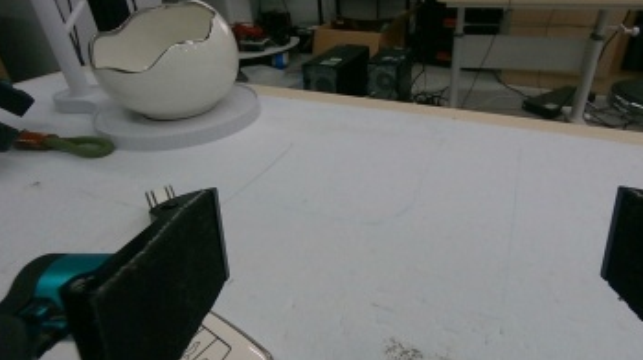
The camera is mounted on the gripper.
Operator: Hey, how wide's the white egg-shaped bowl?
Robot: About 12.7 centimetres.
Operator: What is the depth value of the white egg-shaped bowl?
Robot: Looks like 34.7 centimetres.
